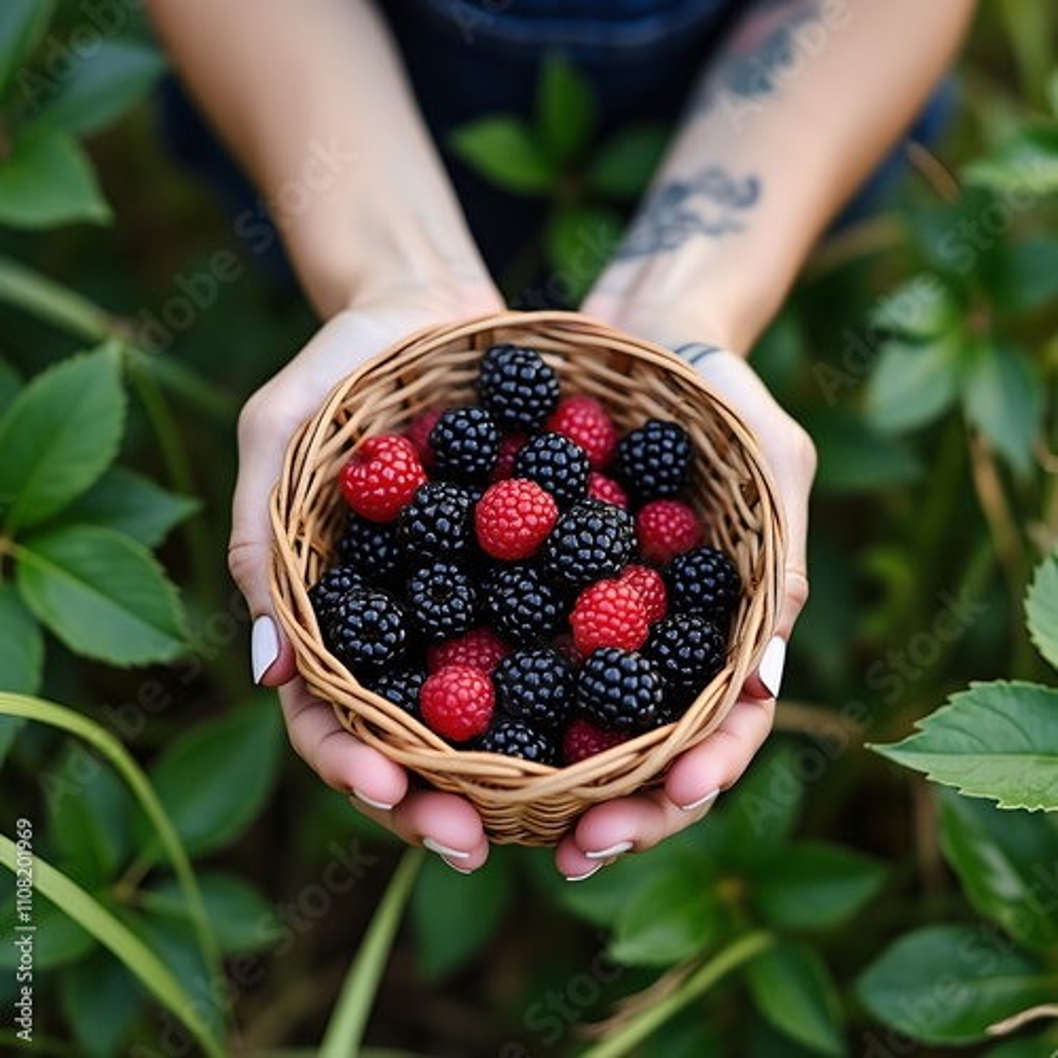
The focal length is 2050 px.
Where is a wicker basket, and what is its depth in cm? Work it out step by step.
Pixel: (627, 400)
Opposite edges: (517, 841), (534, 316)
Size in pixels = √((534 - 517)² + (841 - 316)²) = 525 px
True size ≈ 15.5 cm
Distance = focal length × true size / size in pixels = 2050 × 15.5 / 525 = 60.5 cm
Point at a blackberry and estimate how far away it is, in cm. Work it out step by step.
Pixel: (589, 544)
Opposite edges: (549, 574), (629, 515)
Size in pixels = √((629 - 549)² + (574 - 515)²) = 99 px
True size ≈ 3.0 cm
Distance = focal length × true size / size in pixels = 2050 × 3.0 / 99 = 62.1 cm
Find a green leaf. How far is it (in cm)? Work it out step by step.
Pixel: (100, 595)
Opposite edges: (22, 544), (183, 648)
Size in pixels = √((183 - 22)² + (648 - 544)²) = 192 px
True size ≈ 5.8 cm
Distance = focal length × true size / size in pixels = 2050 × 5.8 / 192 = 61.9 cm
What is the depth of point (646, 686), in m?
0.57
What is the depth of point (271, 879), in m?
0.83
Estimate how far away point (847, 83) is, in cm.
69.7
